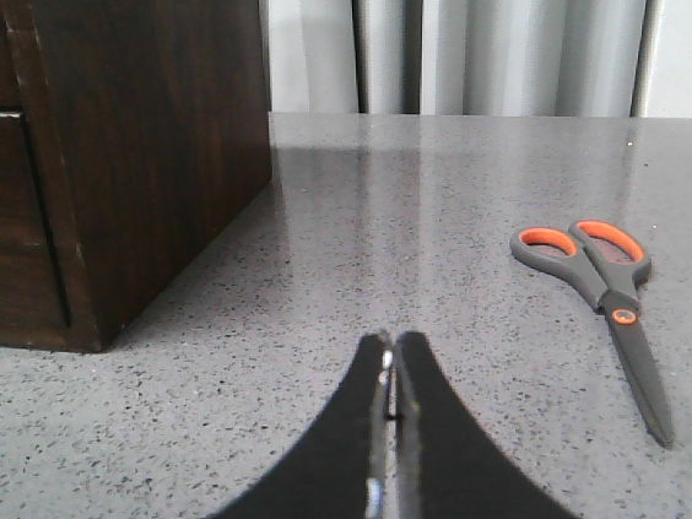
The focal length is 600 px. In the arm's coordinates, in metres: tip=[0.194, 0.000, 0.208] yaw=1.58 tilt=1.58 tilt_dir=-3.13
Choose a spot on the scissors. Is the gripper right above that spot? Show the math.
Scissors: pixel (600, 298)
Spot straight below the gripper: below the picture
Error right in the picture ≈ 0.102 m
Error up in the picture ≈ 0.178 m
Picture right, in the arm's axes = (cos(yaw), sin(yaw)) = (cos(1.58), sin(1.58)) = (-0.009, 1.000)
Picture up, in the arm's axes = (-sin(yaw), cos(yaw)) = (-1.000, -0.009)
Move = error right × picture right + error up × picture up = 0.102 × (-0.009, 1.000) + 0.178 × (-1.000, -0.009) = (-0.179, 0.100) m
Target = tip + move = (0.194, 0.000) + (-0.179, 0.100) = (0.015, 0.100) m
Distance to move = √((-0.179)² + 0.100²) = 0.205 m
Lined up (within 0.02 m)? 0.205 ≥ 0.02, so no
